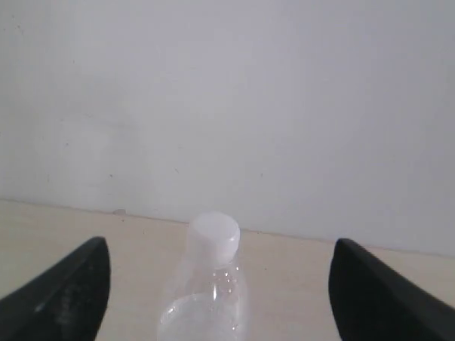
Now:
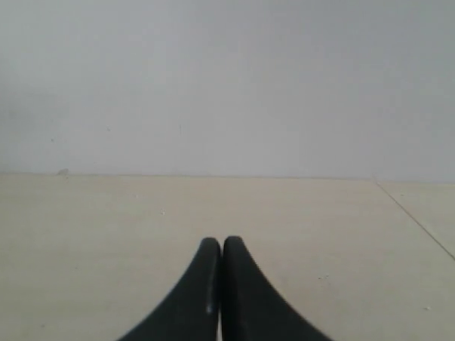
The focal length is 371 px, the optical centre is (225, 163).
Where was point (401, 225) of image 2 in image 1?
out of view
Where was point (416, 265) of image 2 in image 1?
out of view
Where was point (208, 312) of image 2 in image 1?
on the gripper
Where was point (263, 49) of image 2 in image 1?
[383, 102]
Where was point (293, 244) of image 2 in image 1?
out of view
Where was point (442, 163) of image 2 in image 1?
out of view
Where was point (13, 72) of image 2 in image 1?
[79, 104]
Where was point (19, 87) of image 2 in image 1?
[83, 121]
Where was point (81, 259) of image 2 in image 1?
out of view
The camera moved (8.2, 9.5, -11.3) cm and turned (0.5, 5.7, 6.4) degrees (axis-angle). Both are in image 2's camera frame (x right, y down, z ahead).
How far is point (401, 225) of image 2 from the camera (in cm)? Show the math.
In image 1: out of view, so can't triangulate
Depth by eye ≈ 57.7 cm
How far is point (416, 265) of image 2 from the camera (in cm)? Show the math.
In image 1: out of view, so can't triangulate
Depth by eye ≈ 48.6 cm
